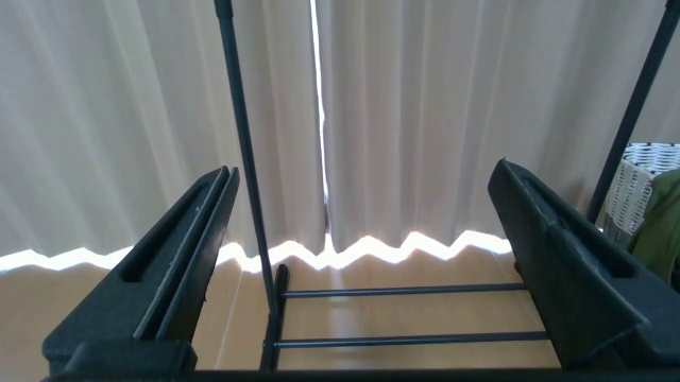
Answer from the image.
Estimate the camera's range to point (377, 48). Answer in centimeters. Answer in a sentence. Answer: The camera is 83.7 cm from point (377, 48).
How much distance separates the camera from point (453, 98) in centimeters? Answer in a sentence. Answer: Point (453, 98) sits about 90.6 cm away.
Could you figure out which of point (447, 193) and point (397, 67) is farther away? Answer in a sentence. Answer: I'd go with point (447, 193).
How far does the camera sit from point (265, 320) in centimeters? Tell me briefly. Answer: Close to 93.0 cm.
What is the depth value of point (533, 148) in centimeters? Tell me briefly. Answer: Approximately 97.5 cm.
